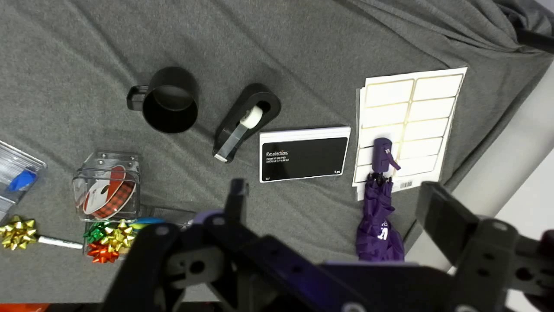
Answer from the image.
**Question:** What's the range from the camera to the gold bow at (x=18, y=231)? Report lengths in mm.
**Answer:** About 653 mm.

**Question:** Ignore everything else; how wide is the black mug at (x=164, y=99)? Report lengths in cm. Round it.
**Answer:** That'd be about 10 cm.

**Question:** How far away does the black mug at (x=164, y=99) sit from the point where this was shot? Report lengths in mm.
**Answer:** Roughly 562 mm from the viewpoint.

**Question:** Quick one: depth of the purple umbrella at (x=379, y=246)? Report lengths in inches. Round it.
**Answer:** Around 34 in.

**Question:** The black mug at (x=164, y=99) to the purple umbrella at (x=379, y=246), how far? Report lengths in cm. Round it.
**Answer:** ~66 cm

